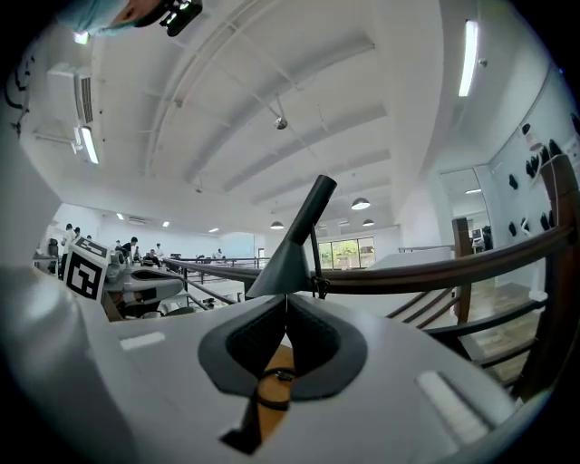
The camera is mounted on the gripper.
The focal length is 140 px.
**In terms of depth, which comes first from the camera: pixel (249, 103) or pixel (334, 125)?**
Pixel (249, 103)

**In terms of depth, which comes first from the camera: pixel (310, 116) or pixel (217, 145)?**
Pixel (310, 116)

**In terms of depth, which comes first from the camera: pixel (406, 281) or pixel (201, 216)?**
Pixel (406, 281)

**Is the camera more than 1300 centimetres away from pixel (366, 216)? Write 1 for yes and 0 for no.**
0

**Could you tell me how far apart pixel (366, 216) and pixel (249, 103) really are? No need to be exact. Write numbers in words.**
Six hundred seven centimetres

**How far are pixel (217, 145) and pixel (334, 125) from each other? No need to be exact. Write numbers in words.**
Two hundred ninety-five centimetres

